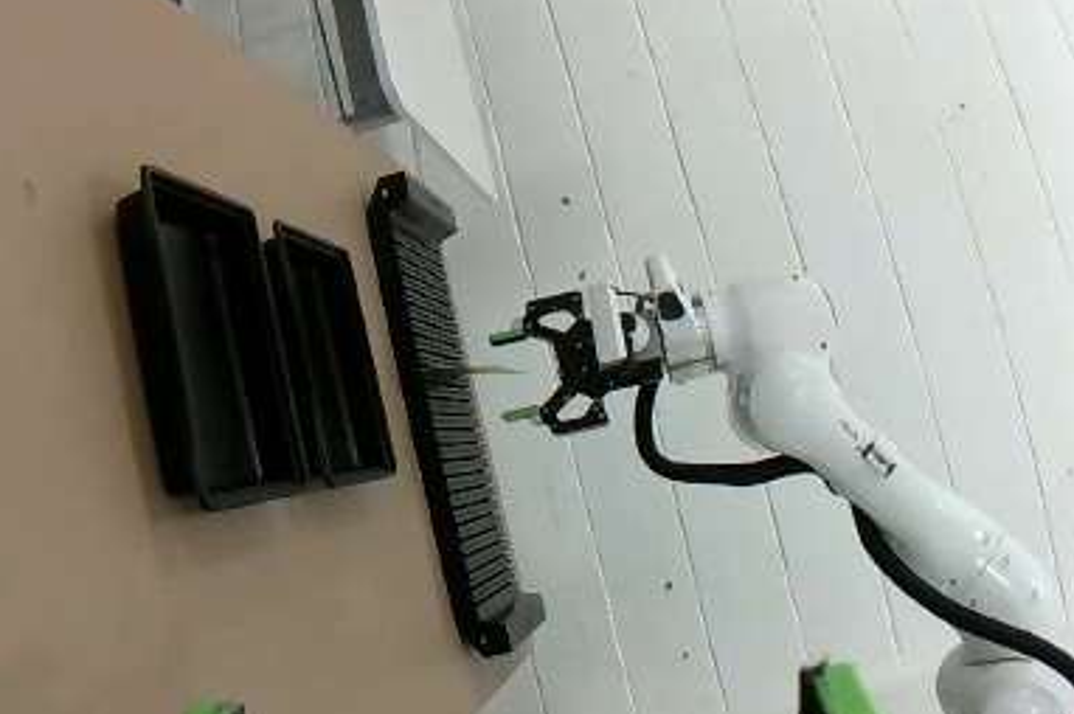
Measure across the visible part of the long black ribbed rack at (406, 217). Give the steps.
Actual span ~ 47.0 cm
Edges: (396, 174), (508, 650)
Span in pixels = sqrt((508 - 396)**2 + (650 - 174)**2) = 489 px
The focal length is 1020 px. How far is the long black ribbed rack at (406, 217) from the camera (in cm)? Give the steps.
Depth = focal length * actual span / span in pixels = 1020 * 47.0 / 489 = 98.0 cm
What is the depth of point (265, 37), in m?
2.30
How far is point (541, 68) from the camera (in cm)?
220.9
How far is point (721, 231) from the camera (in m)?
2.10
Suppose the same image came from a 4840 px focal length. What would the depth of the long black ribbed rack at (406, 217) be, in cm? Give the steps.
Depth = focal length * actual span / span in pixels = 4840 * 47.0 / 489 = 465.2 cm
